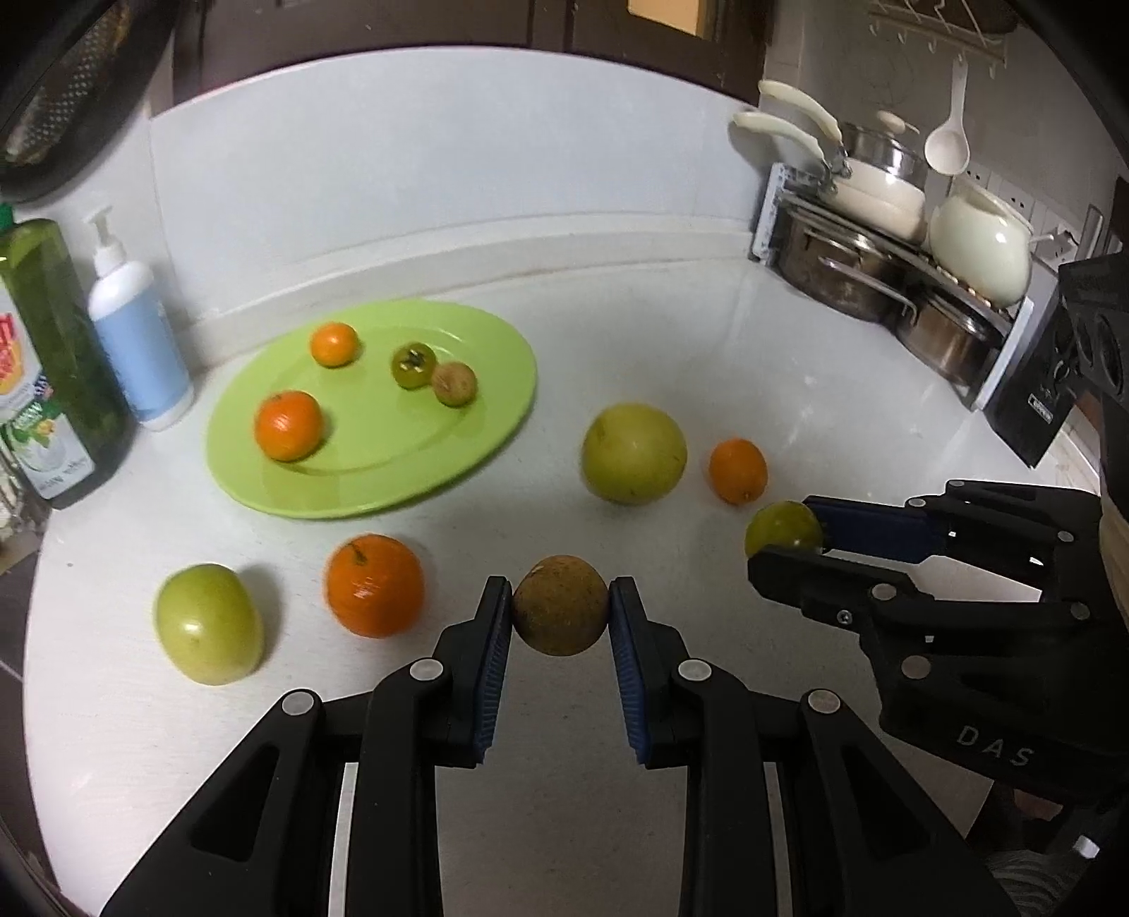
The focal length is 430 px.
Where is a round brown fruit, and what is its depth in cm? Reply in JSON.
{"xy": [560, 614], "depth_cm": 10.6}
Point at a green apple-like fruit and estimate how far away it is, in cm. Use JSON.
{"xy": [209, 623], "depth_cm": 11.2}
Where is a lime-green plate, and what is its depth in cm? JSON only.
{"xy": [480, 438], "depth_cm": 21.8}
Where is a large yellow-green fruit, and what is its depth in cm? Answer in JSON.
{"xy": [633, 453], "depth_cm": 18.6}
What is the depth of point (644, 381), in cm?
29.3
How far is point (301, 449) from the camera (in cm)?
20.4
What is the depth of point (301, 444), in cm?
20.3
